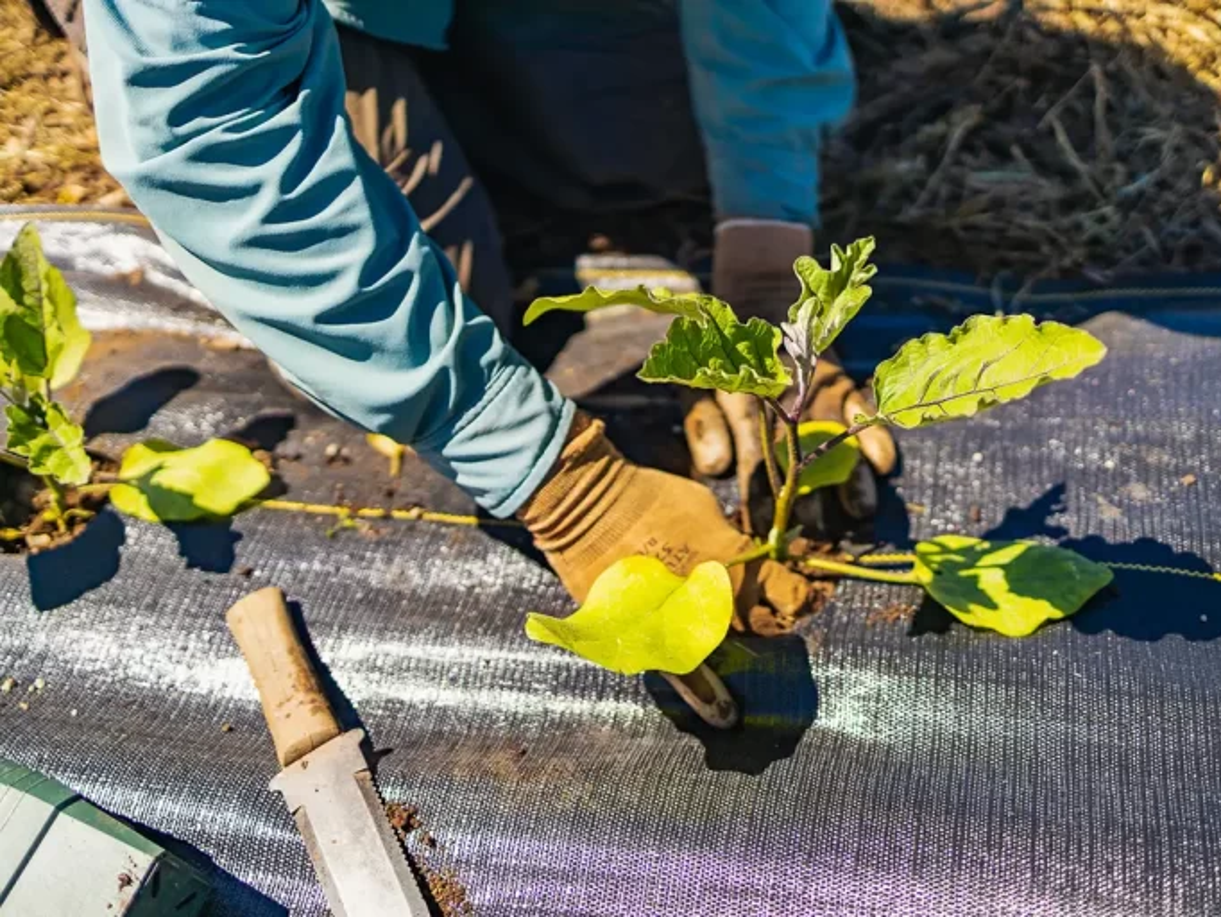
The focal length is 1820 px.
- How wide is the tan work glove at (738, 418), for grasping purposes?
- approximately 93 millimetres
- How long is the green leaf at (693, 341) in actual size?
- approximately 125 millimetres
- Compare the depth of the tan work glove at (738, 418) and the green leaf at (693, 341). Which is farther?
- the tan work glove
